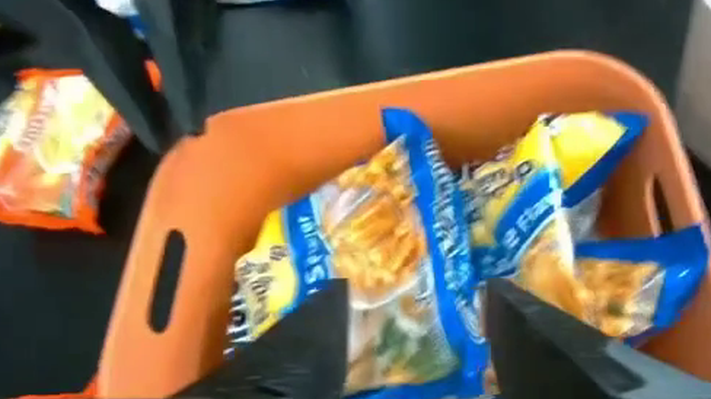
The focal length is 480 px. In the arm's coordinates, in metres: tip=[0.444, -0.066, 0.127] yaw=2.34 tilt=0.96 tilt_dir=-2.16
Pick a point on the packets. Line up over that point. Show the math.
Packets: at (415, 241)
Going straight down, the gripper lands at: (467, 376)
Gap right in the picture ≈ -0.014 m
Gap up in the picture ≈ 0.051 m
Picture right, in the arm's axes = (cos(yaw), sin(yaw)) = (cos(2.34), sin(2.34)) = (-0.696, 0.718)
Picture up, in the arm's axes = (-sin(yaw), cos(yaw)) = (-0.718, -0.696)
Move = gap right × picture right + gap up × picture up = -0.014 × (-0.696, 0.718) + 0.051 × (-0.718, -0.696) = (-0.027, -0.046) m
Goal = tip + move = (0.444, -0.066) + (-0.027, -0.046) = (0.417, -0.112) m
Length of the move = √((-0.027)² + (-0.046)²) = 0.053 m
Lined up before moving (within 0.02 m)? 0.053 ≥ 0.02, so no
